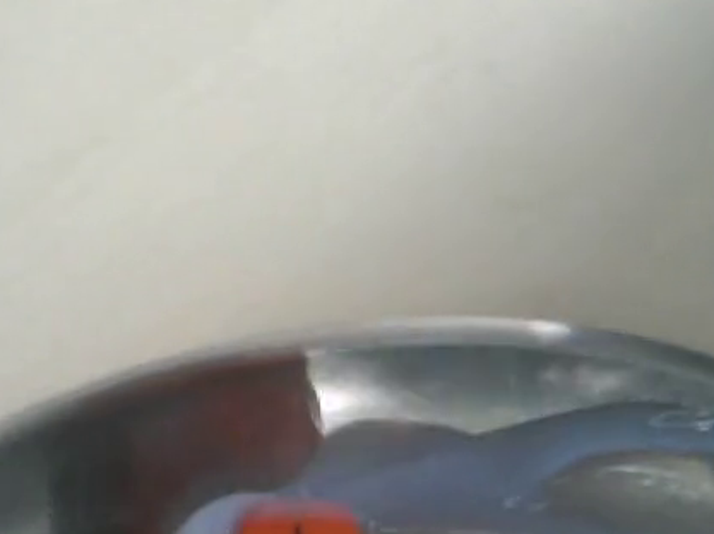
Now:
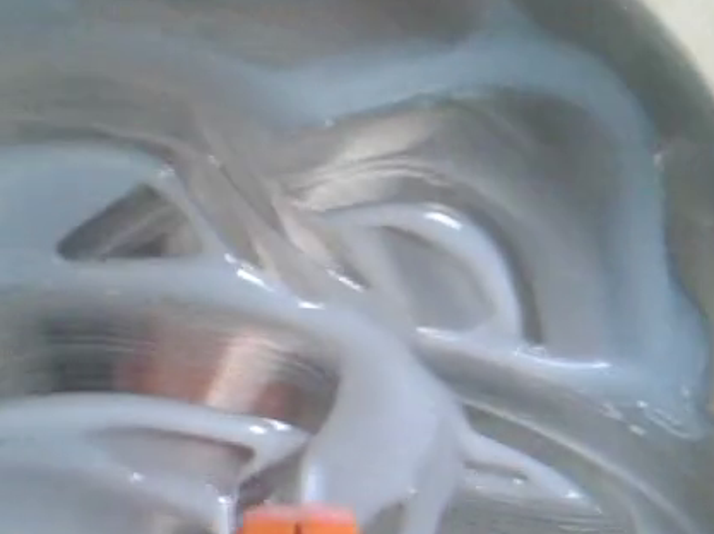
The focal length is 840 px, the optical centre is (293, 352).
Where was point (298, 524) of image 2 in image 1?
moved
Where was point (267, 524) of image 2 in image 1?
moved
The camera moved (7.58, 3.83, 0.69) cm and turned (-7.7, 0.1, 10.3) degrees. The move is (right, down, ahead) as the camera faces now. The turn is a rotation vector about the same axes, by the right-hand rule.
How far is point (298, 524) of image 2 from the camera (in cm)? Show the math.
Match in image 1: it moved, so can't triangulate
Depth by eye ≈ 11.1 cm
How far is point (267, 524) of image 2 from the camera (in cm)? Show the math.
Match in image 1: it moved, so can't triangulate
Depth by eye ≈ 11.1 cm
